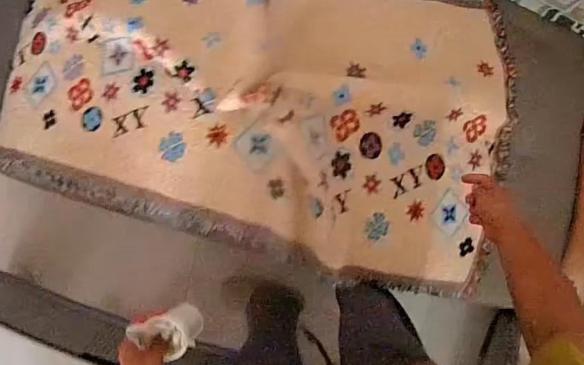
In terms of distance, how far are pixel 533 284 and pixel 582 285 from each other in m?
0.779

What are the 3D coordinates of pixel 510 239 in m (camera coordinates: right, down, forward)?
(0.281, 0.075, 0.494)

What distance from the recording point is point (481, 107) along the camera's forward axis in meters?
0.867

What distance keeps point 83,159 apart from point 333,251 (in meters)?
0.559

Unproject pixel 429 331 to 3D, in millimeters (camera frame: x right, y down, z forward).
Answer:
(466, 509, 1341)

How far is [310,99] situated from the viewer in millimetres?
775

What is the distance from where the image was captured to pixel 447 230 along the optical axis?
2.940 feet

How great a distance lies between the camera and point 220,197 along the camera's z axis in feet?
2.766

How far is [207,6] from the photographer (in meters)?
0.806

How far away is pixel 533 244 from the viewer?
46.8 cm

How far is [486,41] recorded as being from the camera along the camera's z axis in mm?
886

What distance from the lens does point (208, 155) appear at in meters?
0.829

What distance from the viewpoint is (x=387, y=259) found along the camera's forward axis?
2.914 feet

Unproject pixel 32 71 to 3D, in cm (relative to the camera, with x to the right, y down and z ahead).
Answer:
(-58.8, -24.7, 81.3)
